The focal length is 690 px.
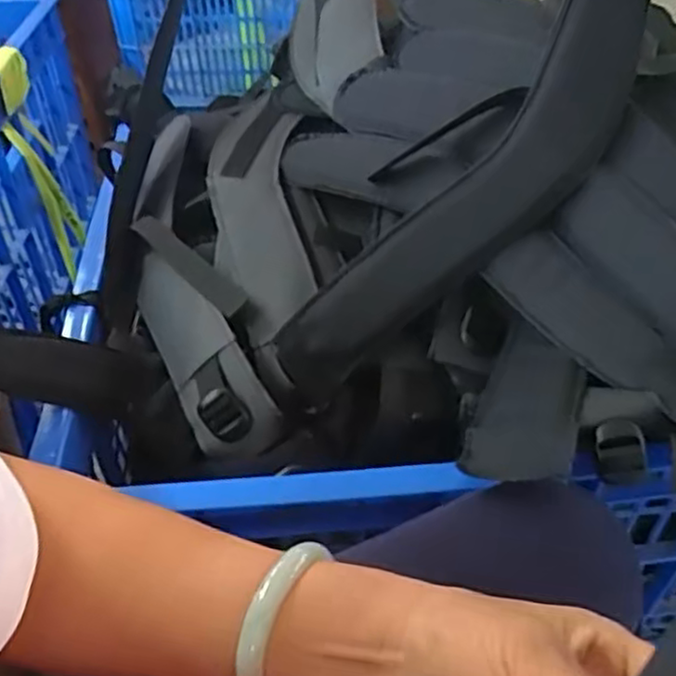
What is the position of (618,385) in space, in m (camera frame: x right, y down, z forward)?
(0.188, 0.032, 0.460)

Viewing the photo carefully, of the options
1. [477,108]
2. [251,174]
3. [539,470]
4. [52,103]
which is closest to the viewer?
[539,470]

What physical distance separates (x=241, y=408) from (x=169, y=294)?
0.149m

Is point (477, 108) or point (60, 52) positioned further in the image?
point (60, 52)

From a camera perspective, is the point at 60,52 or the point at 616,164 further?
the point at 60,52

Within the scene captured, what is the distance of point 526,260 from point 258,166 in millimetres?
287

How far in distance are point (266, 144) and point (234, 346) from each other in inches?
10.00

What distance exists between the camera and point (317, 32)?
2.543 feet

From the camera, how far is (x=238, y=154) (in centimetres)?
71.0

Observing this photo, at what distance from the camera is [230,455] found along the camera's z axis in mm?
534

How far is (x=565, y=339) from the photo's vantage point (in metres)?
0.502

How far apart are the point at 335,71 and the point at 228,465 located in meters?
0.430

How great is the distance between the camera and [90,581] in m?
0.306

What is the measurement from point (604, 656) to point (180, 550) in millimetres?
185

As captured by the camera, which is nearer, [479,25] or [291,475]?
[291,475]

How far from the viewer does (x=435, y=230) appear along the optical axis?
0.567m

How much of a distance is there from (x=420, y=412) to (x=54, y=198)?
28.67 inches

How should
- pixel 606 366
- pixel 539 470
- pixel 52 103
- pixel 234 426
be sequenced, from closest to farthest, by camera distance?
pixel 539 470
pixel 606 366
pixel 234 426
pixel 52 103

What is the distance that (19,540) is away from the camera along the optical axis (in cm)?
29.2

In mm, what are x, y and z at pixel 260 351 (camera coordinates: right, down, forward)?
(-65, 11, 583)

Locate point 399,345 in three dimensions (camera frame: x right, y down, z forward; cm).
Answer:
(5.2, 0.7, 57.9)

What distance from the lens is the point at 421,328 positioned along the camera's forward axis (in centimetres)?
57.9

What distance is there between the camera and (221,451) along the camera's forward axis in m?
0.537
